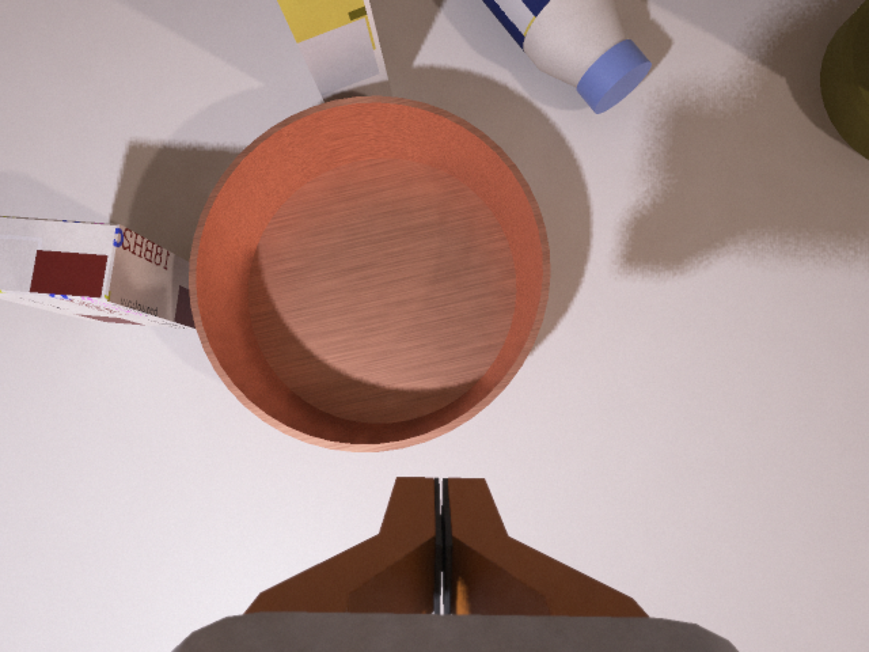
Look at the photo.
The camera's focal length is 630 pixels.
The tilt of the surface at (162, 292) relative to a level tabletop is 90 degrees.
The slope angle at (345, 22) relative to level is 90 degrees.
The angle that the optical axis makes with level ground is 81 degrees.
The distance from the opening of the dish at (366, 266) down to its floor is 4 cm.
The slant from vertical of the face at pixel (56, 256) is 90 degrees.
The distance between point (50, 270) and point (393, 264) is 13 cm.
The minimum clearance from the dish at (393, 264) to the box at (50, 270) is 1 cm.
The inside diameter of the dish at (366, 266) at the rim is 14 cm.
